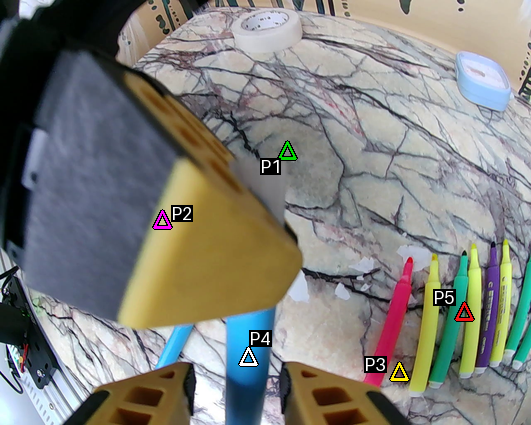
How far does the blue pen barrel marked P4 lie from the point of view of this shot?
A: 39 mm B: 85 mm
B
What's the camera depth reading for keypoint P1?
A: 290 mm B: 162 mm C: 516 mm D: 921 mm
A
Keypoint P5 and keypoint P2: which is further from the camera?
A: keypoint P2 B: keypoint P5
B
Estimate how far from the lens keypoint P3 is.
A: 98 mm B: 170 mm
B
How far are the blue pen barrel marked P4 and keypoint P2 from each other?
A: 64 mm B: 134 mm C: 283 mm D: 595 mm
A
